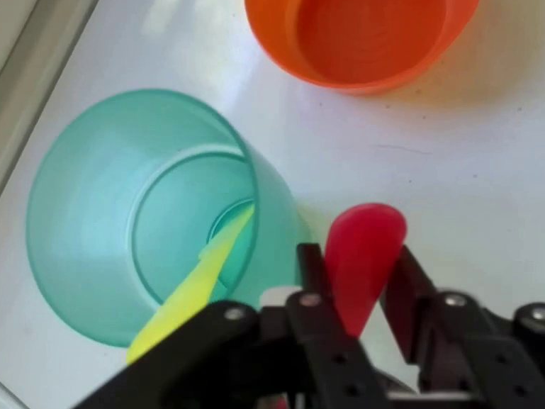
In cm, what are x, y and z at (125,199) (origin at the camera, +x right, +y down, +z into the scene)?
(-6.4, -0.2, 22.3)

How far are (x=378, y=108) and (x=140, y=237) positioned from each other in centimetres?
14.9

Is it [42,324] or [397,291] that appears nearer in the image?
[397,291]

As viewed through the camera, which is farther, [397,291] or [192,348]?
[397,291]

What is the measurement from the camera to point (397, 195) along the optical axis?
281 mm

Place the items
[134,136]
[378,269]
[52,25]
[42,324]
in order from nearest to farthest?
[378,269] → [134,136] → [42,324] → [52,25]

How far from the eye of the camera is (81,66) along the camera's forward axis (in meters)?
0.358

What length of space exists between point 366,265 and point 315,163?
0.146 meters

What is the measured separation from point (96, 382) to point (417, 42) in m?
0.273

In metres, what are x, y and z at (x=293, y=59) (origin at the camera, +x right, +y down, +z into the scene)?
(0.011, -0.080, 0.292)

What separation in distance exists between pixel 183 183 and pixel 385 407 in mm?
173

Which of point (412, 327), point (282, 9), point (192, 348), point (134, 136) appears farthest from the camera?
point (282, 9)

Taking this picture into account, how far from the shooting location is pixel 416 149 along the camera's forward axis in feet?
0.927

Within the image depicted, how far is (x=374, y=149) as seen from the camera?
11.39 inches

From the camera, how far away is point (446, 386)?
0.111m

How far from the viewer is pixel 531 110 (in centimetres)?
26.8

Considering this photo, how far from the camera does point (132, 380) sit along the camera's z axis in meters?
0.095

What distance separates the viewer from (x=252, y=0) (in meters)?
0.271

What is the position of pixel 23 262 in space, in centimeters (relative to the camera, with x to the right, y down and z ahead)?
(-16.9, 3.9, 34.6)

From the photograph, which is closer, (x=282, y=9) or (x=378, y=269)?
(x=378, y=269)

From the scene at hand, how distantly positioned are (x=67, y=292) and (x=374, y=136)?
184 mm

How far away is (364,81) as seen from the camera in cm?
29.4

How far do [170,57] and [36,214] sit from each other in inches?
7.43
